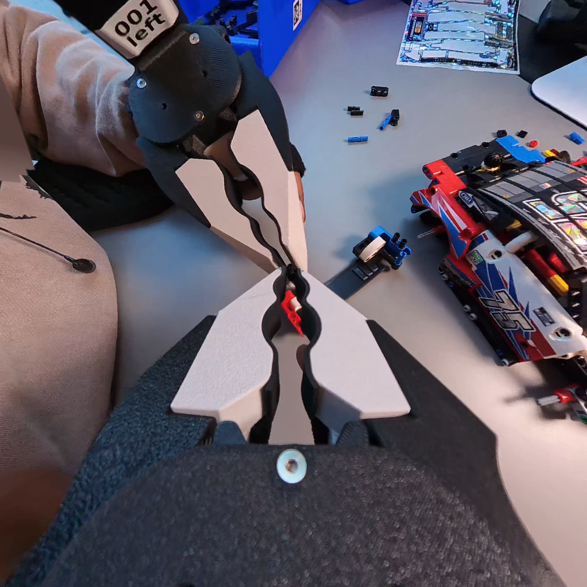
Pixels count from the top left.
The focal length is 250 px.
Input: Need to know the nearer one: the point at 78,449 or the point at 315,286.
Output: The point at 315,286.
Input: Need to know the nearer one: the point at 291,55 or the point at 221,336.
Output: The point at 221,336.
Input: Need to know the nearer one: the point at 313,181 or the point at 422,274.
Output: The point at 422,274.
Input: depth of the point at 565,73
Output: 31.8 cm.
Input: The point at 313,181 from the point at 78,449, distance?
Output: 30.9 cm.
